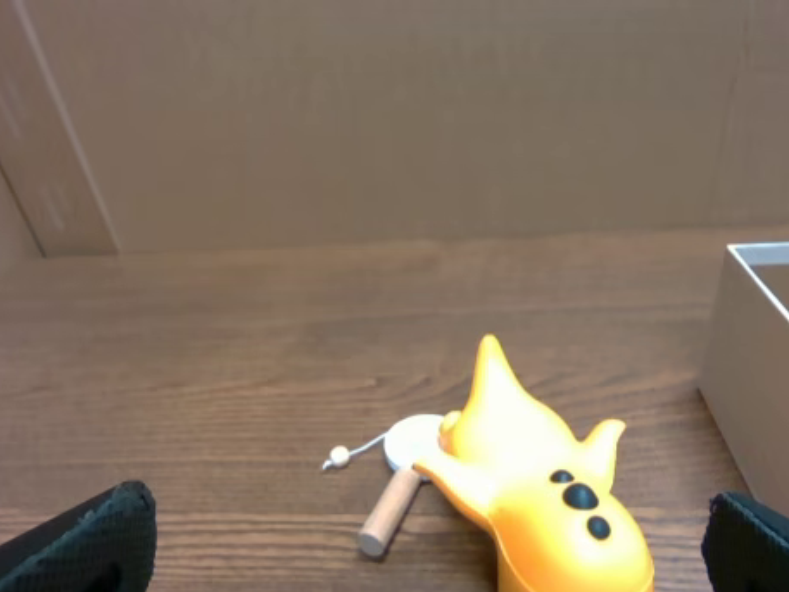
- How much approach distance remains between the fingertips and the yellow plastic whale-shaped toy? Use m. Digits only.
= 0.116
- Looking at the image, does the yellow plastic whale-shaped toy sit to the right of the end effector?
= Yes
